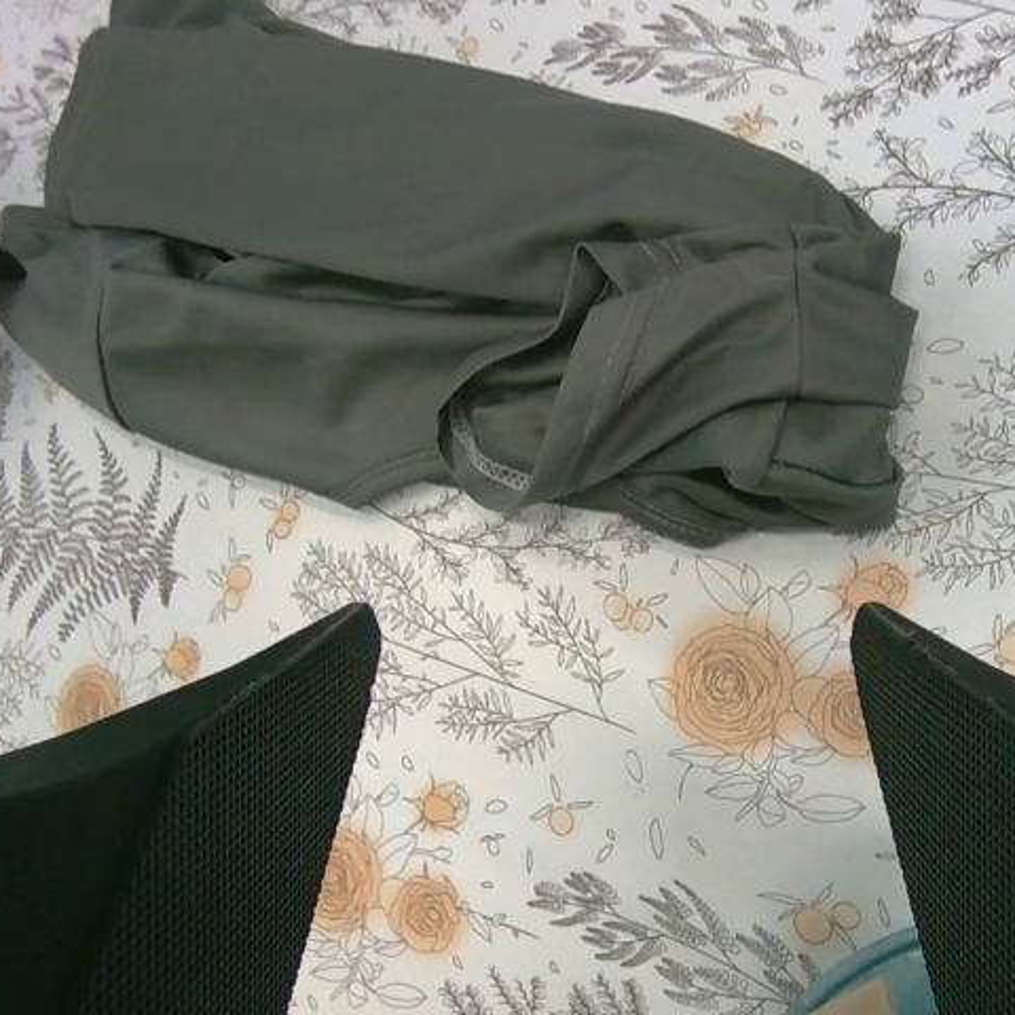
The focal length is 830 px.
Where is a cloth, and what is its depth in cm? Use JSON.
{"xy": [635, 316], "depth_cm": 25.4}
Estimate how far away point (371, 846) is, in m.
0.311
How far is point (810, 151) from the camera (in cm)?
29.1
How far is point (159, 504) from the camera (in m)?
0.369
